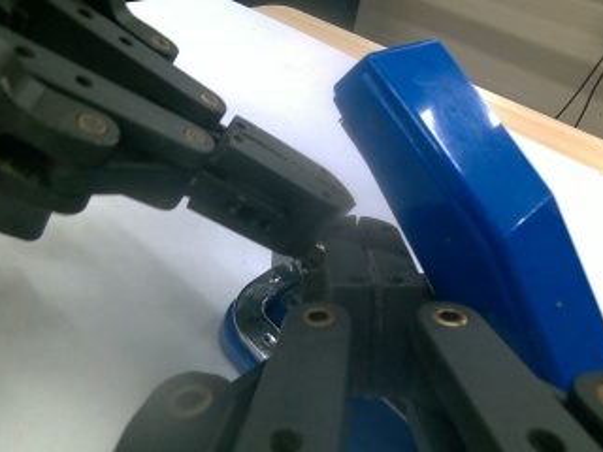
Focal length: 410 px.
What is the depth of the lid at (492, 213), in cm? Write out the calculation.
Real size ~ 2.5 cm
Opposite edges: (417, 255), (546, 184)
Size in the image = sqrt((546 - 417)**2 + (255 - 184)**2) = 147 px
Depth = focal length * real size / size in the image = 410 * 2.5 / 147 = 7.0 cm
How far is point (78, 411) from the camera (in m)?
0.115
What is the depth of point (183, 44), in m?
0.314
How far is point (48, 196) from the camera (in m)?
0.070
